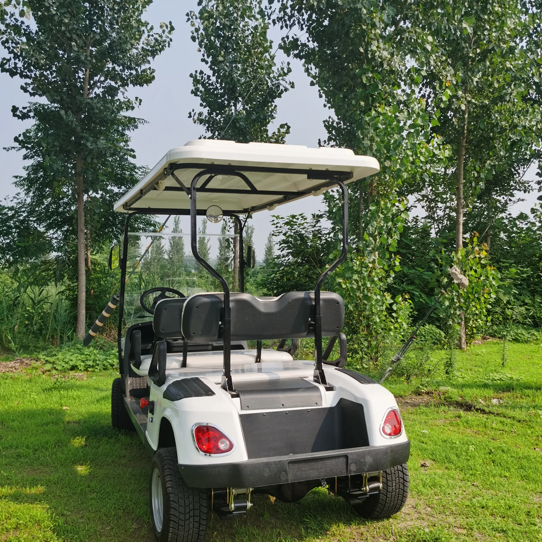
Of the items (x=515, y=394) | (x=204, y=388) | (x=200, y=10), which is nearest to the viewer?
(x=204, y=388)

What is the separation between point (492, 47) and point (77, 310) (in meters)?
7.38

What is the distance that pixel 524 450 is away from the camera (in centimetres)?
453

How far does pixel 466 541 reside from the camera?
302 centimetres

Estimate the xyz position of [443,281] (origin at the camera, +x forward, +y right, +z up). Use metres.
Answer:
(8.83, 2.54, -0.16)

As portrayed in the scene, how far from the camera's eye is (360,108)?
7318mm

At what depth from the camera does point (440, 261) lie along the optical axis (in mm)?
9064

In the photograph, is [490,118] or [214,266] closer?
[214,266]

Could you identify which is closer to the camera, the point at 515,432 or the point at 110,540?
the point at 110,540

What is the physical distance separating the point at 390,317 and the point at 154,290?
424 centimetres

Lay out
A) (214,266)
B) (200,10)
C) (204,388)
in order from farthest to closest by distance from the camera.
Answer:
(200,10) → (214,266) → (204,388)

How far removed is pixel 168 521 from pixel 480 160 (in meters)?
8.22

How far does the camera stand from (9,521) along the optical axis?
323 centimetres

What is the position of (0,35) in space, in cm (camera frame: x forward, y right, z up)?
(844, -379, 330)

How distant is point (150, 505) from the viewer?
124 inches

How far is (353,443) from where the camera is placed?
3.15 m

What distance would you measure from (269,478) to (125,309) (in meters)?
2.70

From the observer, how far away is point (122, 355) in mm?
4827

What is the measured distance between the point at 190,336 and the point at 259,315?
0.37 m

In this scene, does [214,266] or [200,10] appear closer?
[214,266]

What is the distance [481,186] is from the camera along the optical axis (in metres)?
9.99

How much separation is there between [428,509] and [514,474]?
3.07 ft

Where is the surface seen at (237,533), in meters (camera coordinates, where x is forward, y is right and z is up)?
(3.15, -0.18, -1.40)
